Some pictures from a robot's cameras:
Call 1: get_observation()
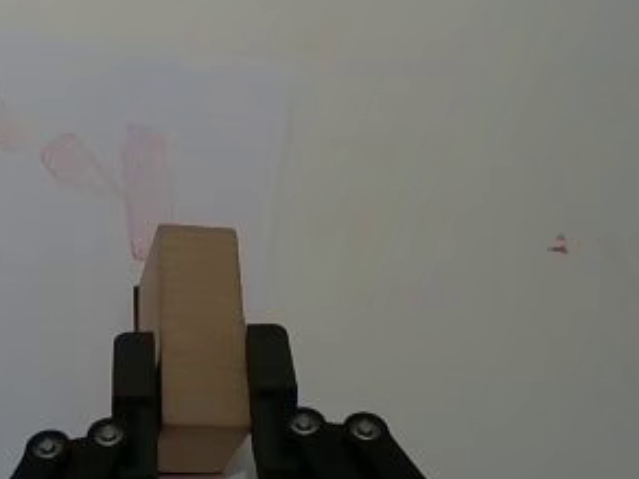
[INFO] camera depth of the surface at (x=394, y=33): 274 millimetres
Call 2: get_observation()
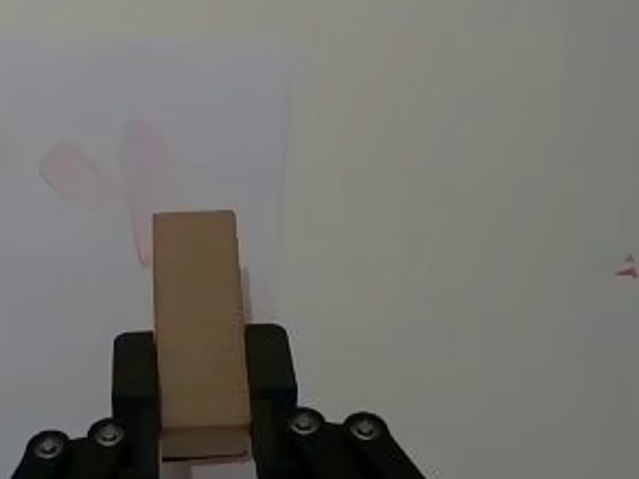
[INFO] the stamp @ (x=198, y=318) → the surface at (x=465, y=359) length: 79 millimetres
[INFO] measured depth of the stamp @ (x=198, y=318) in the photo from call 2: 172 millimetres
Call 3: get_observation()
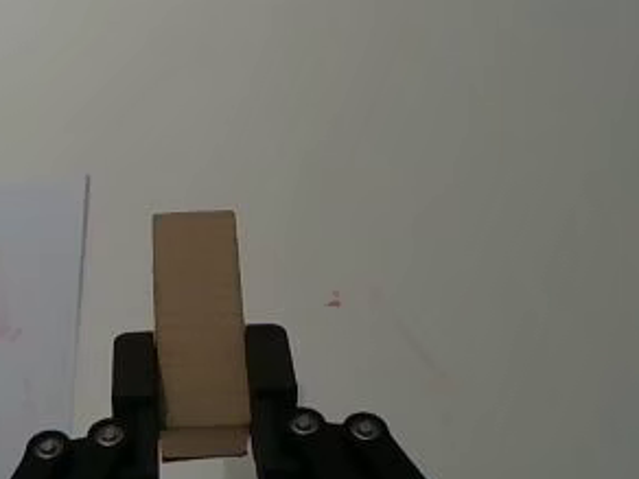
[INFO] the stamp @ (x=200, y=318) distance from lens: 172 millimetres
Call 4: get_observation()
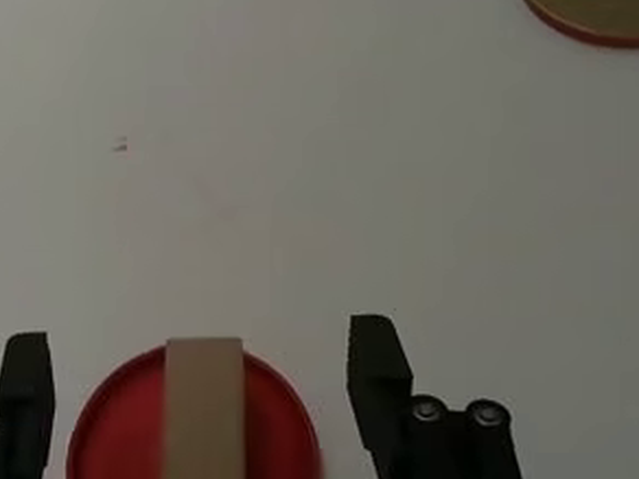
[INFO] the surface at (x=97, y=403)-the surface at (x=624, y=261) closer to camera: the surface at (x=97, y=403)
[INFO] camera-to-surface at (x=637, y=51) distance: 306 millimetres
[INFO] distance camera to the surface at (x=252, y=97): 294 millimetres
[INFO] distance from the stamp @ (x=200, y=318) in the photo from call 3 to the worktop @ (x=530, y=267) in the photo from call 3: 167 millimetres
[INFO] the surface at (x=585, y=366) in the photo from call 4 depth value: 251 millimetres
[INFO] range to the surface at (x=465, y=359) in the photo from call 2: 224 millimetres
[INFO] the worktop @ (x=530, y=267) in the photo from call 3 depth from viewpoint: 310 millimetres
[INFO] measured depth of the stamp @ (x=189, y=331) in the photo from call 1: 170 millimetres
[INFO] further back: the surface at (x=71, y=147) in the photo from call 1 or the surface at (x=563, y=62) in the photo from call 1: the surface at (x=563, y=62) in the photo from call 1
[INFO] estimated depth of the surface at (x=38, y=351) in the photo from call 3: 287 millimetres
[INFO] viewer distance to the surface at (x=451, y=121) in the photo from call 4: 291 millimetres
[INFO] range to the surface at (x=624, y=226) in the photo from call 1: 260 millimetres
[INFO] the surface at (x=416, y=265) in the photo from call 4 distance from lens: 266 millimetres
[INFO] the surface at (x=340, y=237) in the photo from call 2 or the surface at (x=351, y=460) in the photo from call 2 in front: the surface at (x=351, y=460) in the photo from call 2
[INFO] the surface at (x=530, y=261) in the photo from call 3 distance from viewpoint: 311 millimetres
